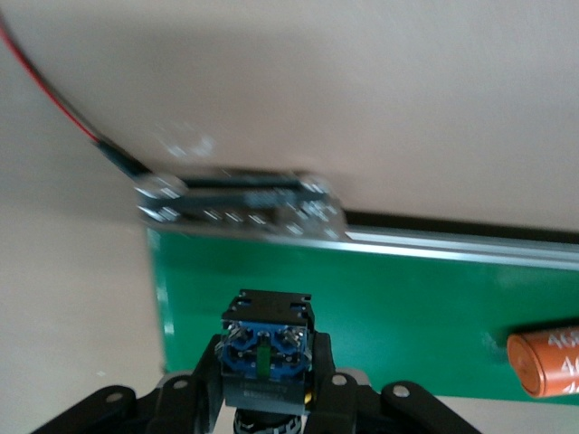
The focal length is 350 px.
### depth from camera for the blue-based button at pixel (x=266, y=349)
Its depth is about 0.125 m.

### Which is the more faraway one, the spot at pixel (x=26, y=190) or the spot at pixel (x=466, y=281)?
It would be the spot at pixel (x=26, y=190).

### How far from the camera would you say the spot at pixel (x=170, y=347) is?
0.285 m from the camera.

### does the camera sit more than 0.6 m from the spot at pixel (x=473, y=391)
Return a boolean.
False

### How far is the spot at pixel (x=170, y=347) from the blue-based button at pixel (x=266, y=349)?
Looks like 0.193 m.

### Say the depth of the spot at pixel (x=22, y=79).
Roughly 0.244 m from the viewpoint.

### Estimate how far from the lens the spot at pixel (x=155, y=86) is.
I'd estimate 0.247 m.

